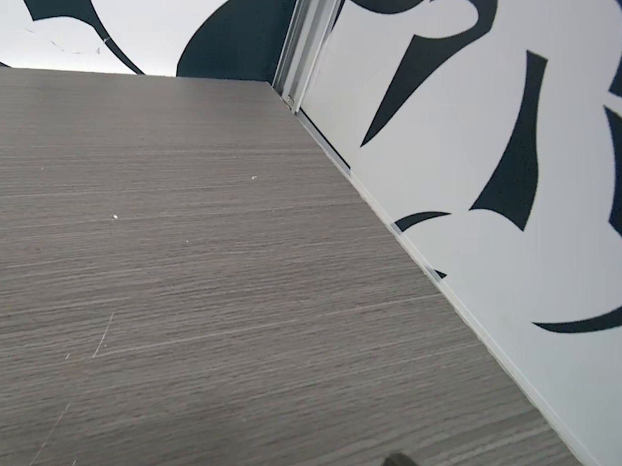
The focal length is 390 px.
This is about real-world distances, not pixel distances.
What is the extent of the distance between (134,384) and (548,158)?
309mm

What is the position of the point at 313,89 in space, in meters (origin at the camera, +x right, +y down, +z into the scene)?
(-0.003, -0.175, 0.540)

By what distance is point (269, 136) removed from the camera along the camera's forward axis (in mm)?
402

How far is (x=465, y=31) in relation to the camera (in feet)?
1.225

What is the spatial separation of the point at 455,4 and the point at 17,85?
0.393m

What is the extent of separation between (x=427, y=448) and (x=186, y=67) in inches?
17.67

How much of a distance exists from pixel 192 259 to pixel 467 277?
0.244 metres

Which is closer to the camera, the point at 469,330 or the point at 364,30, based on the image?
the point at 469,330

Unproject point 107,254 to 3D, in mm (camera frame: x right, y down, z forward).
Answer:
(-128, 13, 222)

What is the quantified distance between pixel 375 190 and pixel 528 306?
176 millimetres

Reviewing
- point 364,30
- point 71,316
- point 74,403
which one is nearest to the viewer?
point 74,403

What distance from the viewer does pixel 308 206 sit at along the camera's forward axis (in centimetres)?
33.8

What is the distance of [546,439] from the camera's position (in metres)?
0.256

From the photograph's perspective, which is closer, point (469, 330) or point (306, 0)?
point (469, 330)

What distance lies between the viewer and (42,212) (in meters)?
0.224

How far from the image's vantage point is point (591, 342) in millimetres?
314

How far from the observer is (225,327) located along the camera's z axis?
0.220 metres

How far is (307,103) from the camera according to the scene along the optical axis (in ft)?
1.816

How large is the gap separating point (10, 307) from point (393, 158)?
37.2cm

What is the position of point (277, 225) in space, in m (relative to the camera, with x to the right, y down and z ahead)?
(-0.028, -0.005, 0.306)

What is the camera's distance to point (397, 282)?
0.307m

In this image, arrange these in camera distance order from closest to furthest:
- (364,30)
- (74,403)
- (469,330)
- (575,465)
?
1. (74,403)
2. (575,465)
3. (469,330)
4. (364,30)
